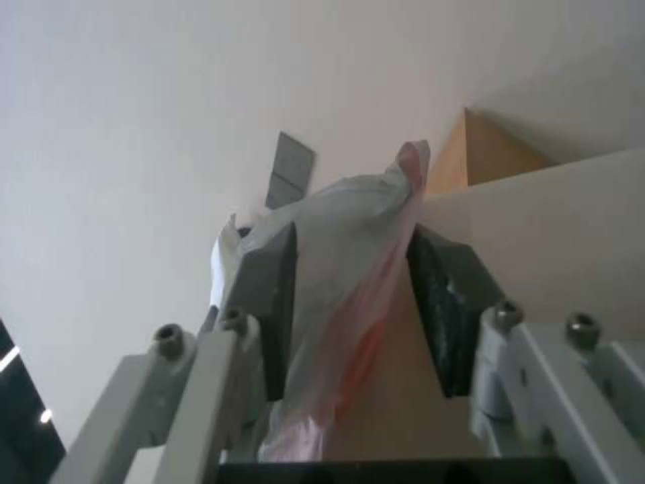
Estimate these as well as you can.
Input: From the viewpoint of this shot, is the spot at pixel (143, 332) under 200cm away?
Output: Yep
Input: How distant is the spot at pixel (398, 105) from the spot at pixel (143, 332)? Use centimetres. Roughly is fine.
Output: Around 120cm.
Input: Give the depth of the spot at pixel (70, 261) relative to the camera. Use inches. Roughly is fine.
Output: The depth is 47in.
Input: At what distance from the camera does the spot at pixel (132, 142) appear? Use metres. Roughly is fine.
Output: 0.85m.
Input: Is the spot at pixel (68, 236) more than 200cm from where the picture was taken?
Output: Nope
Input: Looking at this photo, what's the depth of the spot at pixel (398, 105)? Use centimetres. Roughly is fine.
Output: Depth: 65cm.
